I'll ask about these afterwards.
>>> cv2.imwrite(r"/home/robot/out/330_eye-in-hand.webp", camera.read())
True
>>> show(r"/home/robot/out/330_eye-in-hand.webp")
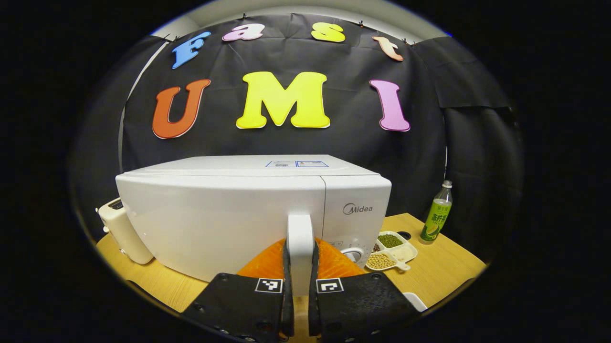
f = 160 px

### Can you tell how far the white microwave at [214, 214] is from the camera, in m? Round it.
0.14 m

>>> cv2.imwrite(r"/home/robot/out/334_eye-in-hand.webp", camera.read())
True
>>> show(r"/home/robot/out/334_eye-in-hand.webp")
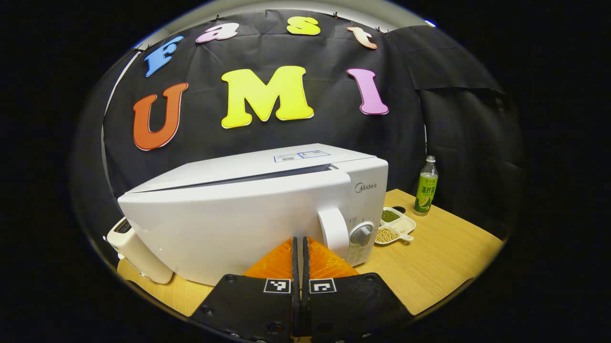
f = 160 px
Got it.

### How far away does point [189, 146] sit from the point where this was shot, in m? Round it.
0.45 m

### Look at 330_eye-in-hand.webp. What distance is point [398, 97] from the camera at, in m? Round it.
0.54 m

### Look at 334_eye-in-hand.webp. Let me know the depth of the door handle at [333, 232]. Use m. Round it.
0.13 m

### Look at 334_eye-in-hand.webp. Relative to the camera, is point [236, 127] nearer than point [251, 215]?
Nope

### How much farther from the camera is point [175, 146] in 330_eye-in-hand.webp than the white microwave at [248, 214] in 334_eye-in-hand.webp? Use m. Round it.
0.33 m

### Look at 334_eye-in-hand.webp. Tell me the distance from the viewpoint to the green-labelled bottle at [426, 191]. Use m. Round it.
0.34 m

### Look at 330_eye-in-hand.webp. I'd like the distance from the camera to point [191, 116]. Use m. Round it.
0.46 m

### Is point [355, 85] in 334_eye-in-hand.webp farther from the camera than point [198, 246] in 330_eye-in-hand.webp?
Yep

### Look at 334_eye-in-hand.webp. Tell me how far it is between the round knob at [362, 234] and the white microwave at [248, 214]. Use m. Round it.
0.15 m

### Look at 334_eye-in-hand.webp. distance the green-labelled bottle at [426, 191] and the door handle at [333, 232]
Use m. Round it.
0.39 m

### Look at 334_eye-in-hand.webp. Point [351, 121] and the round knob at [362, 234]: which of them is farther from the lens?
Point [351, 121]

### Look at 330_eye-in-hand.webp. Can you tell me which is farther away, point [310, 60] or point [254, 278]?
Point [310, 60]

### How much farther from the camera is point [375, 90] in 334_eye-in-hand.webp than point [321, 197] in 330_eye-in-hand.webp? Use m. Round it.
0.44 m

